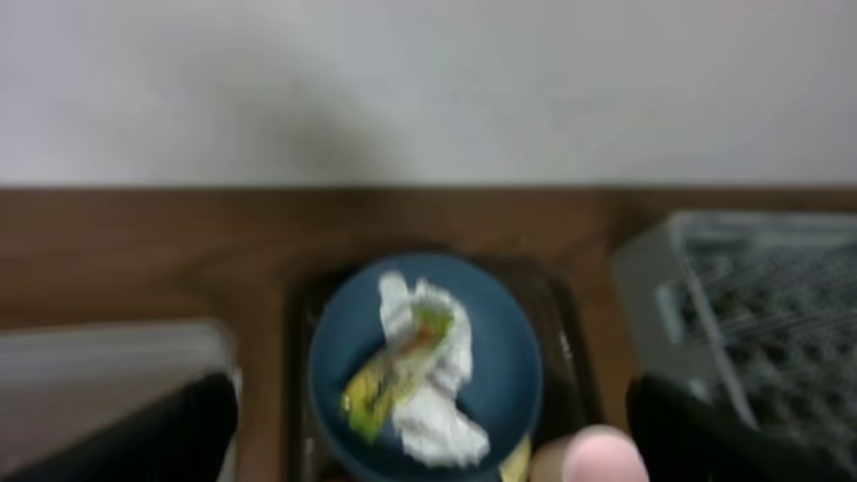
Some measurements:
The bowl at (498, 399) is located 337 mm from the end effector's fingertips.
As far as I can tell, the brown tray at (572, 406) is 436 mm from the camera.
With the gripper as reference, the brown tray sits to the right.
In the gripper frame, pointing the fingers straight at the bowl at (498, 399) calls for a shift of 63 mm to the right and 239 mm down.
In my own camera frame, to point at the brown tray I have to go down.
